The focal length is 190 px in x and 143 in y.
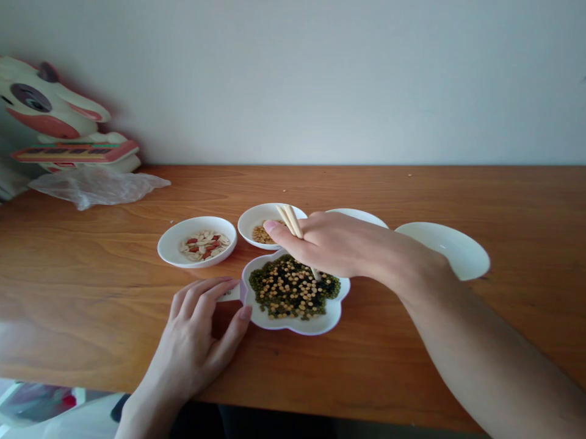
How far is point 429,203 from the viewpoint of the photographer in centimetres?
43.2

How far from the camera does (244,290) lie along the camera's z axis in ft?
0.797

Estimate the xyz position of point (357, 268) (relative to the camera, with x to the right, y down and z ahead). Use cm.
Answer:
(4.9, 5.1, 15.3)

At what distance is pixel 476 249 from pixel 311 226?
0.256m

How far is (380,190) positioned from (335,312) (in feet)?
1.207

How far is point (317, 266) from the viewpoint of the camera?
0.160 m

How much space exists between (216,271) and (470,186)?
0.611m

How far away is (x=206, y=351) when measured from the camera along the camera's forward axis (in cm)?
18.3

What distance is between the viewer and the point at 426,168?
552mm

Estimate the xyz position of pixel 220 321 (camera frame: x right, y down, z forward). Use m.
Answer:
(-0.093, 0.172, 0.233)

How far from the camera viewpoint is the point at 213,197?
43.9cm

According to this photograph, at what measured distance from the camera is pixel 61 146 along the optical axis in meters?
0.449

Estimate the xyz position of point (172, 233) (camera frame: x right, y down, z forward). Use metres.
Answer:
(-0.197, 0.029, 0.292)

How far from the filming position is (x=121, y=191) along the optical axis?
41.9cm

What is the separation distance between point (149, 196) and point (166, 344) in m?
0.426

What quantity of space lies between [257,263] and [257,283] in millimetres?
40

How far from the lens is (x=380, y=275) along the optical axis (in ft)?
0.481
